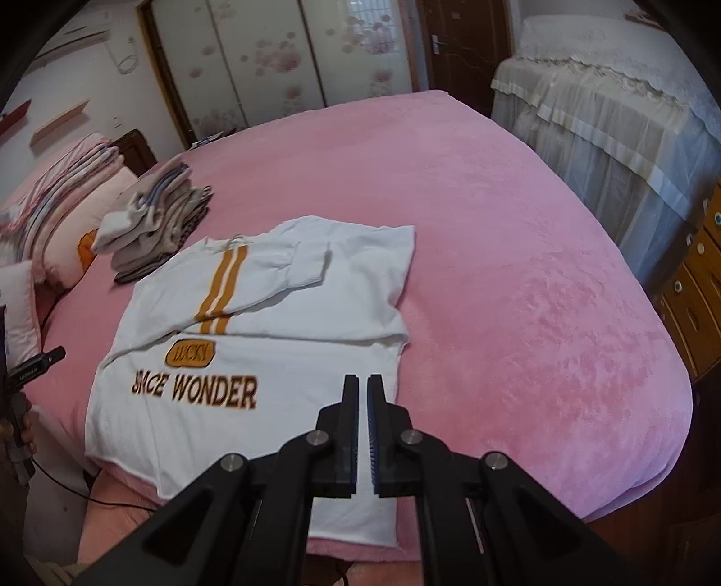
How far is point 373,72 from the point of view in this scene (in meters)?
1.477

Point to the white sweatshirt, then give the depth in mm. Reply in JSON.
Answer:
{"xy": [293, 360], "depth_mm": 265}

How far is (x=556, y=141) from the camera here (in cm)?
79.9

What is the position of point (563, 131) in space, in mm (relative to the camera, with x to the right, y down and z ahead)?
(836, -750, 737)

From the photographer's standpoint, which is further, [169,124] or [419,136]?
[169,124]

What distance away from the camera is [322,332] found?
0.281 meters

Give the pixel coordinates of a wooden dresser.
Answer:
(694, 288)

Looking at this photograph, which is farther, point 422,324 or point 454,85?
point 454,85

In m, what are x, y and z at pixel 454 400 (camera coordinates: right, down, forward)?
(0.079, 0.077, 0.221)

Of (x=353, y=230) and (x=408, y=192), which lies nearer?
(x=353, y=230)

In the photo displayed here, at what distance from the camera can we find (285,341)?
0.284 m

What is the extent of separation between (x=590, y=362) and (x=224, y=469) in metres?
0.297

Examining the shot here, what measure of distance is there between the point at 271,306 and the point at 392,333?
0.150 m

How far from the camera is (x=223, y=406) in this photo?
0.246 metres

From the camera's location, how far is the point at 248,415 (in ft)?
0.780

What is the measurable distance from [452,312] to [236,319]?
248 mm

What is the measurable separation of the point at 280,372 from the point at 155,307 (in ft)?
0.985

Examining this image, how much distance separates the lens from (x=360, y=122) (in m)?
0.813

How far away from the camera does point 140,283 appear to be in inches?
16.89
